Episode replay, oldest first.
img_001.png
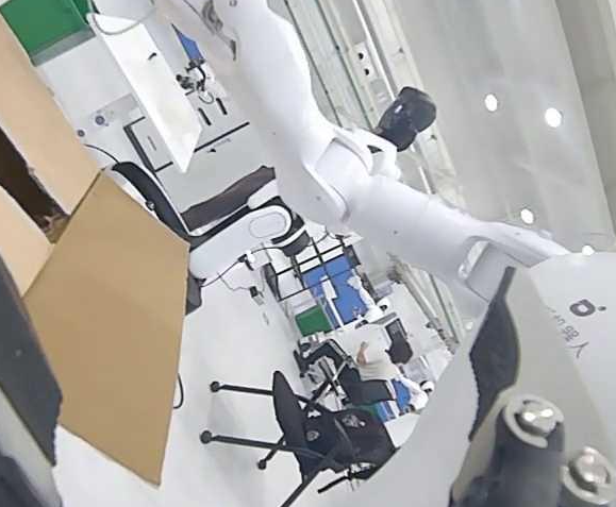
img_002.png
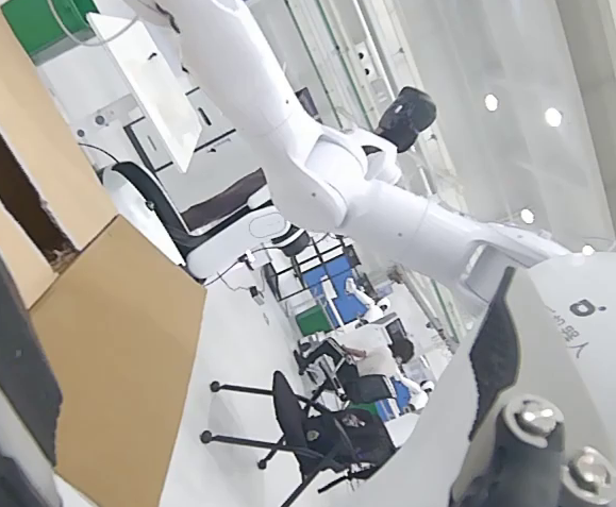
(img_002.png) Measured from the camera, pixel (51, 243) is 0.4 meters away.
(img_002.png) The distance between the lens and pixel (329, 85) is 6.3 meters.
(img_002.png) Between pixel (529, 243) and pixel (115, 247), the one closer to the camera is pixel (115, 247).
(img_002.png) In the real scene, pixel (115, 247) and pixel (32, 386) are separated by 0.3 meters, point to point.
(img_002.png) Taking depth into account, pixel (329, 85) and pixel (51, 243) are 6.3 meters apart.
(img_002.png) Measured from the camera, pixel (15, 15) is 1.8 meters away.
